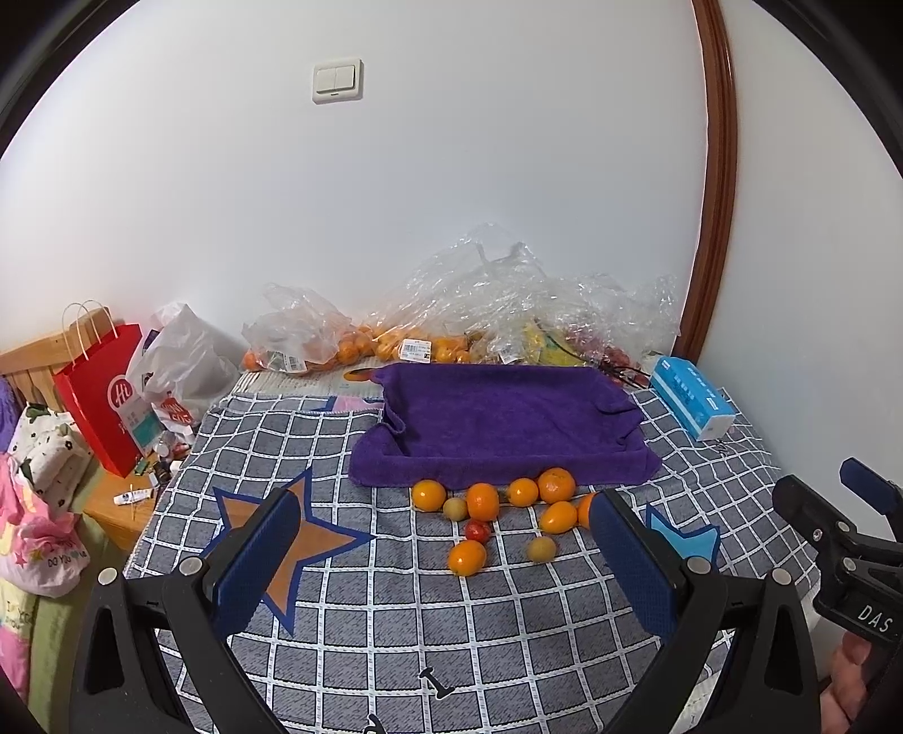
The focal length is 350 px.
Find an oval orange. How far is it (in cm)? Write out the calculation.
Position in the image: (481, 498)
Edge pixels: (479, 482), (486, 521)
Span in the image = √((486 − 479)² + (521 − 482)²) = 40 px
Physical span ≈ 3.9 cm
Distance = focal length × physical span / span in the image = 350 × 3.9 / 40 = 34.1 cm
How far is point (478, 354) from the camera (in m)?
0.58
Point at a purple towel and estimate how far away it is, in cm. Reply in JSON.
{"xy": [459, 427], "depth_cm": 46.1}
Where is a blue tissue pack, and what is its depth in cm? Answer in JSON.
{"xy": [700, 409], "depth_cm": 42.8}
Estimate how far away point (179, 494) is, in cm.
31.2
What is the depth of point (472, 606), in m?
0.26
